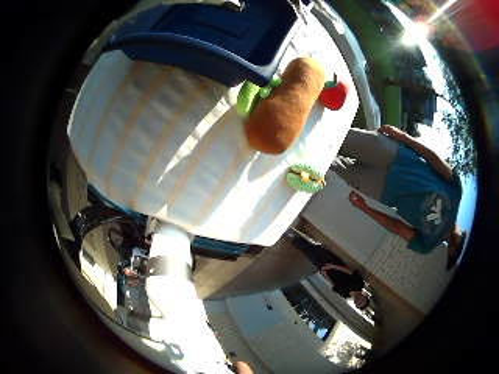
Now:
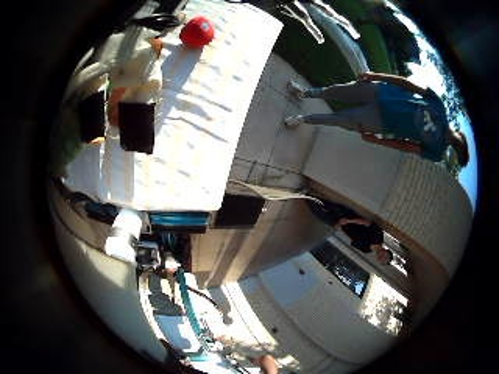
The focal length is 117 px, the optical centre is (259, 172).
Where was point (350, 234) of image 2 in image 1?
[333, 278]
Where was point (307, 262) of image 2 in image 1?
[277, 299]
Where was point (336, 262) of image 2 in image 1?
[304, 305]
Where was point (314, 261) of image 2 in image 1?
[283, 299]
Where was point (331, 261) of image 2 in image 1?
[300, 303]
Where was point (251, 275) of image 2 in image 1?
[219, 298]
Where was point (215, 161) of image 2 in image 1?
[295, 207]
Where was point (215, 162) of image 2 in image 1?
[294, 208]
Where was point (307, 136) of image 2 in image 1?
hidden
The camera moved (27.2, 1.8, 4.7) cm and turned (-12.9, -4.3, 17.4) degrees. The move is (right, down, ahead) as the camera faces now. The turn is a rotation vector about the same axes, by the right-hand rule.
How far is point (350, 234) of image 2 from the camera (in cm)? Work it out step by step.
Same point in image 1: (333, 278)
Lens distortion: too large to triangulate
Depth ≈ 121.9 cm
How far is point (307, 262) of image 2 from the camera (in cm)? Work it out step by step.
Same point in image 1: (277, 299)
Lens distortion: too large to triangulate
Depth ≈ 312.9 cm
